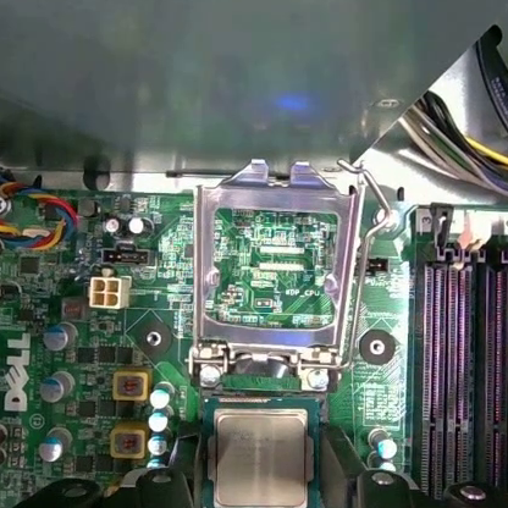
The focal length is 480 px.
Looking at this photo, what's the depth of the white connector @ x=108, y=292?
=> about 15.3 cm
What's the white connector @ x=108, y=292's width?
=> about 1.3 cm
